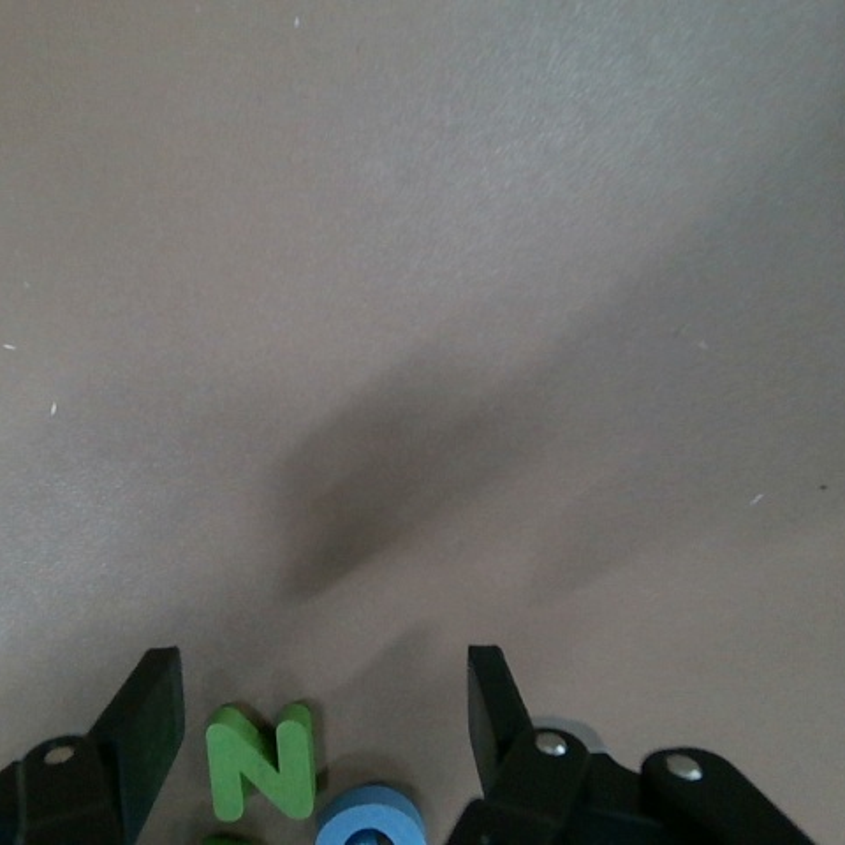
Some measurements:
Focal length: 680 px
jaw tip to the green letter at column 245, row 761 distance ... 6 centimetres.
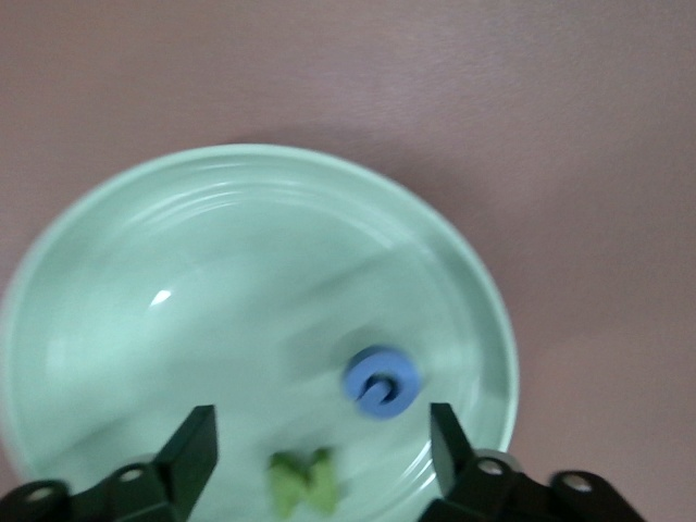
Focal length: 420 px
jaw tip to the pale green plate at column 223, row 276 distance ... 7 centimetres.
